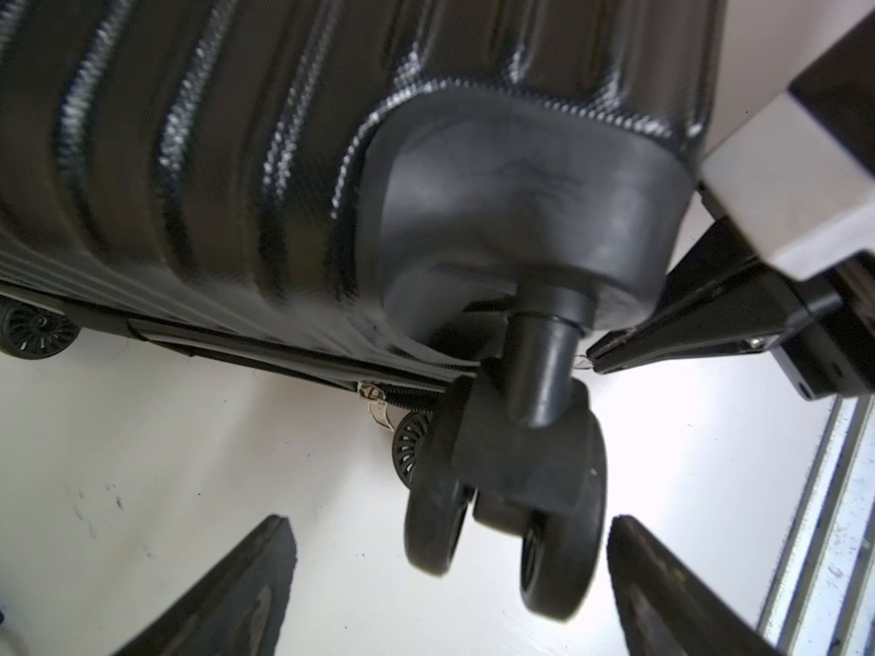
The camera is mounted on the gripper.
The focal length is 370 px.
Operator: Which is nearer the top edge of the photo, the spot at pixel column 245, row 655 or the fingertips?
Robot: the fingertips
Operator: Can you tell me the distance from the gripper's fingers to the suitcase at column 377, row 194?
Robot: approximately 79 mm
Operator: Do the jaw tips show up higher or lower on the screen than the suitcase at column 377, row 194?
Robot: lower
